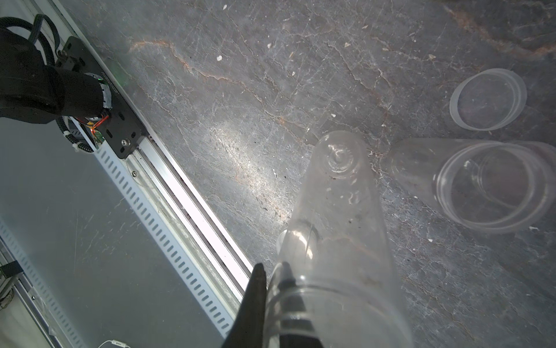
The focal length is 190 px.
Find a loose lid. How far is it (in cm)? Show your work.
Pixel: (487, 99)
Endpoints: (476, 74), (500, 127)
Apparent span = √((500 - 476)² + (127 - 74)²) = 58 px
Physical span ≈ 5.8 cm
Distance = focal length · physical span / apparent span = 190 · 5.8 / 58 = 19.0 cm
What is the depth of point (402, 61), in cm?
21.9
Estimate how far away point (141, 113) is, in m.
0.317
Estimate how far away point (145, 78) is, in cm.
30.5
